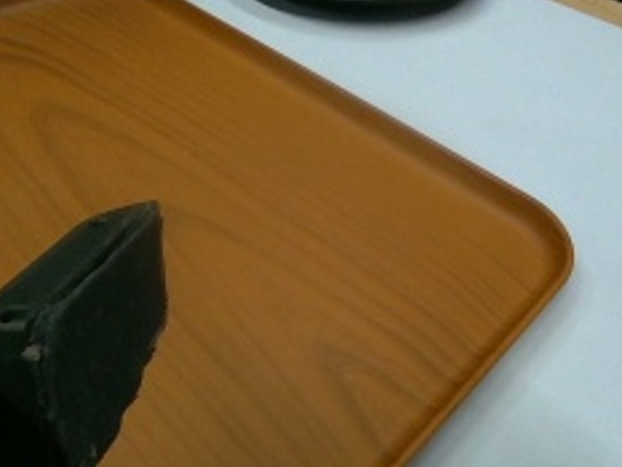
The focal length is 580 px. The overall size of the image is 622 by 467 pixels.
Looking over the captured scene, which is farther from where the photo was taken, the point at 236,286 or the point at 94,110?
the point at 94,110

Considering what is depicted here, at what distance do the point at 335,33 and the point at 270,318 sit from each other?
0.235 m

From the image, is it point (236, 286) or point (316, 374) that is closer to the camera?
point (316, 374)

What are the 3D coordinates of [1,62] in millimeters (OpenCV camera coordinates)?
(-179, -99, 339)

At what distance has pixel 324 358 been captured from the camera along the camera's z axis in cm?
21.2

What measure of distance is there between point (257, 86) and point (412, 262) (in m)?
0.149

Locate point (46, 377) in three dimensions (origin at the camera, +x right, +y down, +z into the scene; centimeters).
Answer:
(-2.8, 1.5, 6.3)

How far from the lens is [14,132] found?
0.296 metres

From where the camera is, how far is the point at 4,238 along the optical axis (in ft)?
0.810

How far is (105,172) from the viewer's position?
10.92 inches

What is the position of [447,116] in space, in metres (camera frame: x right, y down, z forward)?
(0.077, -0.067, 0.322)

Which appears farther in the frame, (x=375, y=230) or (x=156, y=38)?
(x=156, y=38)

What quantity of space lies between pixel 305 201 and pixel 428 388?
10.3cm

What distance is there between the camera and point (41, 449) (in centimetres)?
6.6

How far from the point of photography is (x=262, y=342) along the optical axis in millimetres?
216

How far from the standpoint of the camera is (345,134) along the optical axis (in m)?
0.302

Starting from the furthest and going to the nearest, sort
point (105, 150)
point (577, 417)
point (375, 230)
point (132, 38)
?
1. point (132, 38)
2. point (105, 150)
3. point (375, 230)
4. point (577, 417)

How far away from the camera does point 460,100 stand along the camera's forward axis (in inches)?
13.16

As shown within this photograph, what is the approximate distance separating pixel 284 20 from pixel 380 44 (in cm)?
7.1

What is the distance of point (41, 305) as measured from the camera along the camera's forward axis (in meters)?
0.065

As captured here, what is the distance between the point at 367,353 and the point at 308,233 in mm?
63

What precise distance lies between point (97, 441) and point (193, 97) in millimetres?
271

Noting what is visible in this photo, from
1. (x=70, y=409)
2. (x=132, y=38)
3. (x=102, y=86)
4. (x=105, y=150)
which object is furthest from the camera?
(x=132, y=38)
